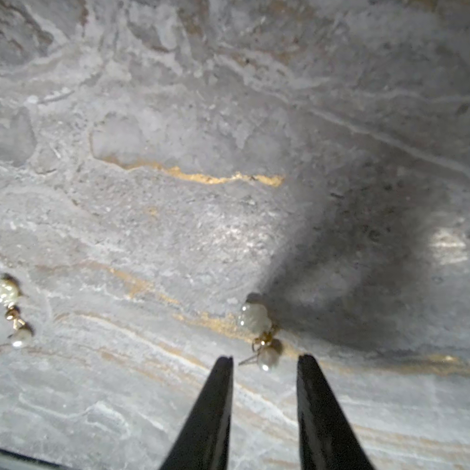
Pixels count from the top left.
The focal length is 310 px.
The range from the camera to the earring at (255, 315) is 113 millimeters.
Viewed through the wrist-mounted camera, the earring at (255, 315) is displaced vertically from the gripper's boresight by 2 millimeters up.
